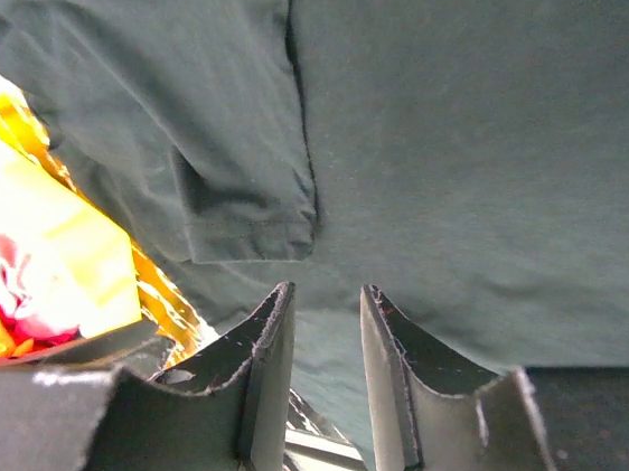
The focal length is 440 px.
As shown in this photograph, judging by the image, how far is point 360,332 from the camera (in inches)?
10.34

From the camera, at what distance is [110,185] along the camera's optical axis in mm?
333

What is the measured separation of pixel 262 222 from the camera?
0.810ft

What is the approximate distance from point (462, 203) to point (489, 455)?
144 mm

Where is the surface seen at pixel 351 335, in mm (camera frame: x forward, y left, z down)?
(269, -23, 61)

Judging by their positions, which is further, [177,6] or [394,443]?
[177,6]

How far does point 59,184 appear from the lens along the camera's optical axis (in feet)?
1.256

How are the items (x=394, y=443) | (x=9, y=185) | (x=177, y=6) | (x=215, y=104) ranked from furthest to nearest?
(x=9, y=185), (x=215, y=104), (x=177, y=6), (x=394, y=443)

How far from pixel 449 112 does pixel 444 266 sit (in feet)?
0.237

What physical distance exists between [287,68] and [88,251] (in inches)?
9.45

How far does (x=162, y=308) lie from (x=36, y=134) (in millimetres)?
182

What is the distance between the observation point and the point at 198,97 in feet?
0.744

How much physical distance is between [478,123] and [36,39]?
279mm

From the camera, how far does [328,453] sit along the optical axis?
0.402m

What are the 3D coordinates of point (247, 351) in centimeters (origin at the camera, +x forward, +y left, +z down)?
(9.0, 1.4, 2.4)

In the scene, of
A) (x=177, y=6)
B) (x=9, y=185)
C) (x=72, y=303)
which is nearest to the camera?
(x=177, y=6)

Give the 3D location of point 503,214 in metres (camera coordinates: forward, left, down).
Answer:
(0.166, -0.073, -0.008)

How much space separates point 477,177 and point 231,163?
0.438ft

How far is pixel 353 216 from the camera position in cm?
21.2

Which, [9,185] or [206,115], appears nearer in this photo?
[206,115]

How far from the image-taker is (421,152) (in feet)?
0.564

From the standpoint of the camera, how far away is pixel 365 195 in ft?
0.656

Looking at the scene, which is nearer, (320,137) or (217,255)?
(320,137)
